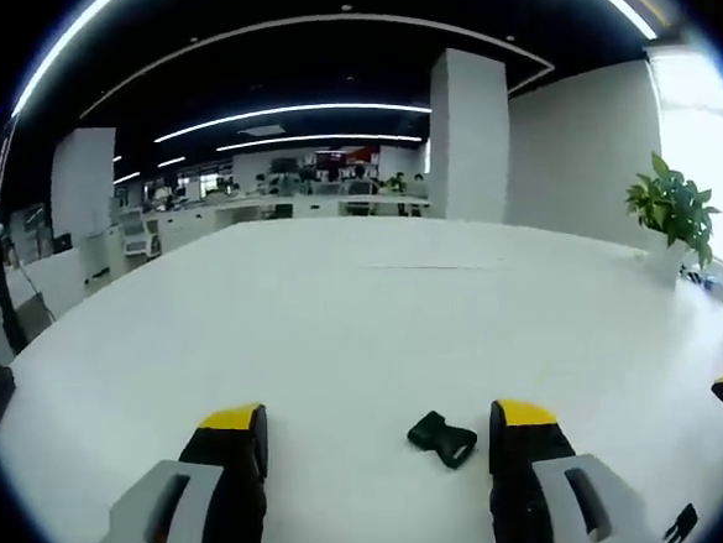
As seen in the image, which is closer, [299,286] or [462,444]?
[462,444]

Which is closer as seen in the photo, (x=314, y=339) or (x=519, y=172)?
(x=314, y=339)

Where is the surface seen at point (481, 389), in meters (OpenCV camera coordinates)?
(0.070, 0.068, 0.130)

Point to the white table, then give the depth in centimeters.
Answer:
[371,308], 22.9 centimeters

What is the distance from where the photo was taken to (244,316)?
0.694 ft

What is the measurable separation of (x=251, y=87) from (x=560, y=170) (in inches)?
176.52

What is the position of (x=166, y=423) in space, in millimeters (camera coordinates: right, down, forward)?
(-107, 80, 94)

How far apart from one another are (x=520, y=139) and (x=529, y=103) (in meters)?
0.545

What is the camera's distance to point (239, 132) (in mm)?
4524

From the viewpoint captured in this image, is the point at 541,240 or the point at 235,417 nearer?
the point at 235,417

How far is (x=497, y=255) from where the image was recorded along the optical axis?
41.3 cm

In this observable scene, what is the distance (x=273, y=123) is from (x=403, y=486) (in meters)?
5.608

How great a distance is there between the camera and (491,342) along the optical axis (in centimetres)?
17.5

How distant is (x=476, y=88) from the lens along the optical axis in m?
2.127

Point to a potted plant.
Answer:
[674,209]

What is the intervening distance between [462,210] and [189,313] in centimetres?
276.9

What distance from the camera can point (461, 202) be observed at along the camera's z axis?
2558 mm

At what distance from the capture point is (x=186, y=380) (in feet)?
0.423

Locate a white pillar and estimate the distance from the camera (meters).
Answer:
[467,136], 2.321 meters

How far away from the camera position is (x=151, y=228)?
215.1 cm
